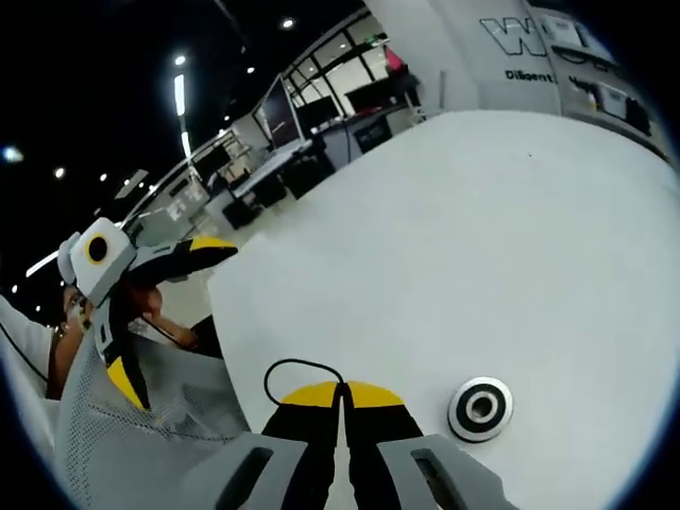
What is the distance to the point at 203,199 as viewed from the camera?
3903 mm

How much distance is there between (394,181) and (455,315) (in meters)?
0.309

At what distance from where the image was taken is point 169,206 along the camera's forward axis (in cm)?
357.2

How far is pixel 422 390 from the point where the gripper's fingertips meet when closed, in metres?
0.057

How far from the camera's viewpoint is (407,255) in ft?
0.784

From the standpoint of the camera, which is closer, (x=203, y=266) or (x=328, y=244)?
(x=203, y=266)

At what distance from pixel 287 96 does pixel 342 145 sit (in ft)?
4.984

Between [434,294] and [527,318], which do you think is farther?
[434,294]

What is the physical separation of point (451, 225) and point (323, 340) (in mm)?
193

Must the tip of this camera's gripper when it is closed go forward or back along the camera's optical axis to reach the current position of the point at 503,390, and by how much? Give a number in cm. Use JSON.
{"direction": "back", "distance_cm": 3.3}

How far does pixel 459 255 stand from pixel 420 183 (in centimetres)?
19.7

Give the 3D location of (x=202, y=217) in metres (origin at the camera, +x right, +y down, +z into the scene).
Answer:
(-2.985, -1.129, 4.015)

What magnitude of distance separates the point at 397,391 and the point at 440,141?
0.584 meters

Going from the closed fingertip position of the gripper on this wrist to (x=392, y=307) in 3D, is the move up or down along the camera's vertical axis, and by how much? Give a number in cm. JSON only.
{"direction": "up", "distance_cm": 2.8}

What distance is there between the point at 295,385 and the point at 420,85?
249.3cm

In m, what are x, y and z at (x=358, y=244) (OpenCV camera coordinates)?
(0.021, -0.033, 0.294)

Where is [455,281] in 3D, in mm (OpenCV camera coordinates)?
(103, 10, 188)

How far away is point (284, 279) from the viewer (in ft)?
1.024

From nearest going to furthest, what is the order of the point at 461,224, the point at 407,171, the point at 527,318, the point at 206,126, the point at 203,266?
the point at 527,318, the point at 203,266, the point at 461,224, the point at 407,171, the point at 206,126

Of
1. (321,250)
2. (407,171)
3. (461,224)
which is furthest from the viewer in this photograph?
(407,171)

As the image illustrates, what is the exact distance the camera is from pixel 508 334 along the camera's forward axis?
0.130 meters

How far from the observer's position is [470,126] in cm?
50.3

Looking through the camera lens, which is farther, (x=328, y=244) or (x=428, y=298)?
(x=328, y=244)

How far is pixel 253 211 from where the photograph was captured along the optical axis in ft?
11.059

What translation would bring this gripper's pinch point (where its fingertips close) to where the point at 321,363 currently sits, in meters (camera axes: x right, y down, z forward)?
(-0.023, 0.022, 0.062)

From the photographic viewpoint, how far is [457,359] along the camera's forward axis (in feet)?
0.455

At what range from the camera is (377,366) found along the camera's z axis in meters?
0.165
